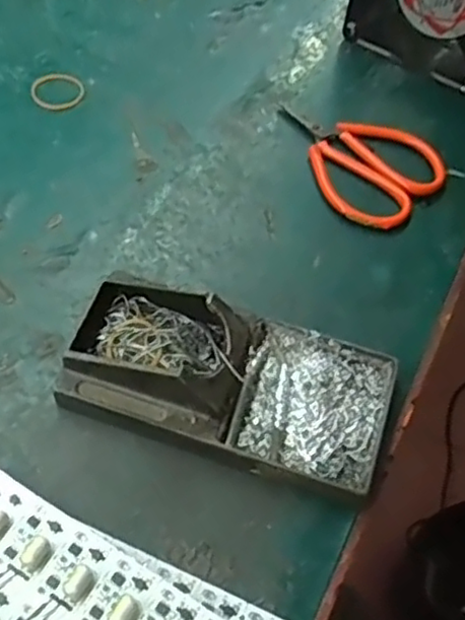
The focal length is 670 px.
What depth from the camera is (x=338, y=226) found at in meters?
0.410

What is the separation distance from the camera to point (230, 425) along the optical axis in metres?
0.326

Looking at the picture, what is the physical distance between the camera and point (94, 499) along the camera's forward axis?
1.029 feet

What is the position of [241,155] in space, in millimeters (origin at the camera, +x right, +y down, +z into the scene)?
(5, -98, 437)

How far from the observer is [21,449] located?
0.325 m

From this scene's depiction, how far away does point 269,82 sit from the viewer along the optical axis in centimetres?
47.8

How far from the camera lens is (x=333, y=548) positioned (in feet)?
1.015

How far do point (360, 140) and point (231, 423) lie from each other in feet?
0.726

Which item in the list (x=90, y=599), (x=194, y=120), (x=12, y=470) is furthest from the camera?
(x=194, y=120)

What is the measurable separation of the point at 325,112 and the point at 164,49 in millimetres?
126

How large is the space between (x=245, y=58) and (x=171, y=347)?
25.2cm

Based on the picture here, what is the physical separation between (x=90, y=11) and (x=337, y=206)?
25.1cm

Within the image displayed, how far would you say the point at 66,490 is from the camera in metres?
0.315

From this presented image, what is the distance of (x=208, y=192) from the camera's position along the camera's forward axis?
16.53 inches

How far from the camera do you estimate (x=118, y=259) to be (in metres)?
0.387

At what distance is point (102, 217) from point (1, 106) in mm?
121

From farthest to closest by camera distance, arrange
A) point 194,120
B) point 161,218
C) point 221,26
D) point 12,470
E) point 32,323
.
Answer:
point 221,26
point 194,120
point 161,218
point 32,323
point 12,470

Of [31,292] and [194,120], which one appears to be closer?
[31,292]

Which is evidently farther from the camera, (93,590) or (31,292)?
(31,292)

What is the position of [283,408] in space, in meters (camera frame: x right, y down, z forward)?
(0.025, 0.049, 0.330)

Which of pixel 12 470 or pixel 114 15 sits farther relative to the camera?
pixel 114 15

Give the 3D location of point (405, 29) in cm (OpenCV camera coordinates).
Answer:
(11.8, -19.1, 47.4)

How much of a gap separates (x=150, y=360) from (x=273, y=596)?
125 millimetres
